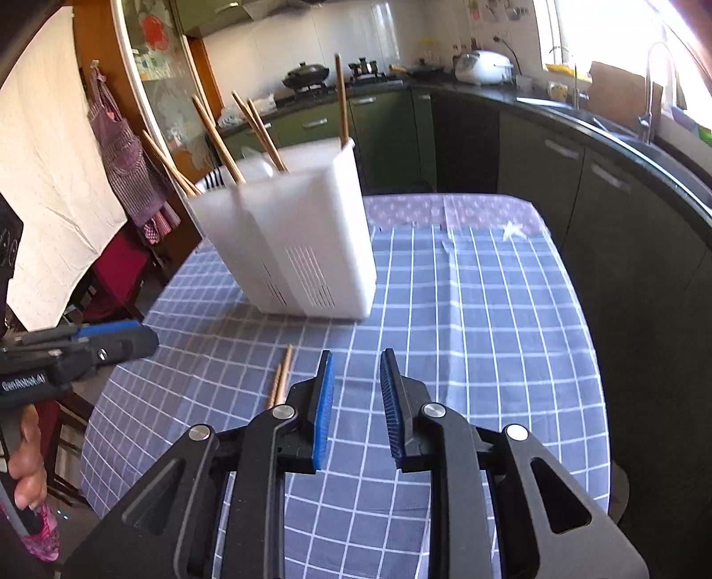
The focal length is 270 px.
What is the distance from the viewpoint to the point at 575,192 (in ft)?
1.724

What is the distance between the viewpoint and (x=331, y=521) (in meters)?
0.147

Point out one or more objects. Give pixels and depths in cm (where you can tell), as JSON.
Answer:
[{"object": "red chair", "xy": [120, 267], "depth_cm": 96.1}, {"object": "table", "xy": [512, 312], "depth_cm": 23.5}, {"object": "loose chopsticks", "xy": [281, 379], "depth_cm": 23.7}, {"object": "apron", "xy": [120, 156]}]

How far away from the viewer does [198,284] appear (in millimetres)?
377

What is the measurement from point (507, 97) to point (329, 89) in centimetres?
119.8

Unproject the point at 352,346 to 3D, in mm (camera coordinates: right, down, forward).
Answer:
(-1, 48, 250)

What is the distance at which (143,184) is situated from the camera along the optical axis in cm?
89.7

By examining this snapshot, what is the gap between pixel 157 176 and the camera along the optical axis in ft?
3.075

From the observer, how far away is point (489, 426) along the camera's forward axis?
0.173m

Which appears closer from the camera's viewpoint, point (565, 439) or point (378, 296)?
point (565, 439)

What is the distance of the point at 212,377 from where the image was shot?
0.835ft

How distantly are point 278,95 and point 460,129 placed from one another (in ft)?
4.644

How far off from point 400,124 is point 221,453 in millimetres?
1851

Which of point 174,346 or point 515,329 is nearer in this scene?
point 515,329

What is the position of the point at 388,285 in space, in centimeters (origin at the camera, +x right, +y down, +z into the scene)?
(3.7, -1.0, 29.3)

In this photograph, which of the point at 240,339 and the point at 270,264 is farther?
the point at 240,339

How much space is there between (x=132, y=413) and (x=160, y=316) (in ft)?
0.531

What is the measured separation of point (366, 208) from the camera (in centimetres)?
41.1
